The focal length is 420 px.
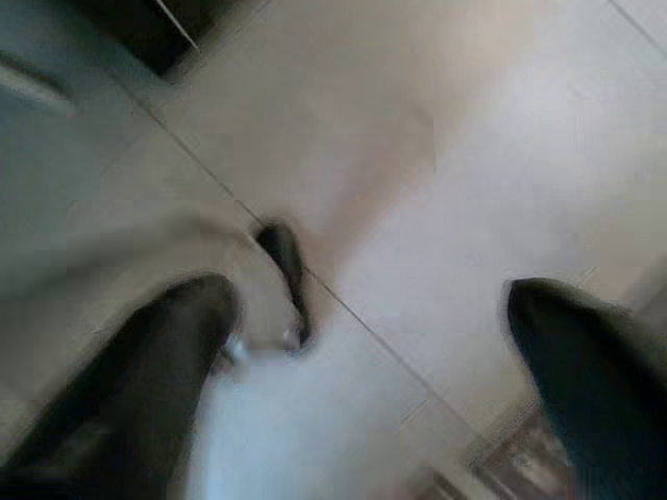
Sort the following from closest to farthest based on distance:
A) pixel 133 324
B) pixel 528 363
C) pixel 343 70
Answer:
pixel 133 324, pixel 528 363, pixel 343 70

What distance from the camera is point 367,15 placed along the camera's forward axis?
57.9cm

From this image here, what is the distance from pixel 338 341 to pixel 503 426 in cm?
27.8

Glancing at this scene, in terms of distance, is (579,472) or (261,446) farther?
(261,446)

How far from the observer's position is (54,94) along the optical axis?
585 millimetres

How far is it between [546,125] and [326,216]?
336mm

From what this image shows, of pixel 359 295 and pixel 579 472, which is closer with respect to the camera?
pixel 579 472

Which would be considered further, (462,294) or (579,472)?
(462,294)

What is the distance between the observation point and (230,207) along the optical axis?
61.4 centimetres

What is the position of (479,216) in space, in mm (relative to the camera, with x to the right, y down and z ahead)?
(210, -42, 603)

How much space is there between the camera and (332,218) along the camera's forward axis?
61.0cm

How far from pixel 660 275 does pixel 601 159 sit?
0.620 feet

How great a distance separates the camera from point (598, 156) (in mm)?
593

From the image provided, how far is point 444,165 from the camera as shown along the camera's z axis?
59.7 centimetres

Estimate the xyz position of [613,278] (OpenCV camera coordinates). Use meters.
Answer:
(0.403, 0.048, 0.603)

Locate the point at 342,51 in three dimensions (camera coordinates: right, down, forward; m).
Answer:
(0.013, -0.271, 0.586)

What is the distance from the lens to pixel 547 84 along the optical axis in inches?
23.26

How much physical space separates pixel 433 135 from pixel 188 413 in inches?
22.58

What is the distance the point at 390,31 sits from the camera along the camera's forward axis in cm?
58.1

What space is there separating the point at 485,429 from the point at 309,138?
503mm

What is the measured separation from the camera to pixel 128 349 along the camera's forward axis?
0.066 meters

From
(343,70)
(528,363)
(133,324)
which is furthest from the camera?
(343,70)

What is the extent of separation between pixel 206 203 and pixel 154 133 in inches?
4.94
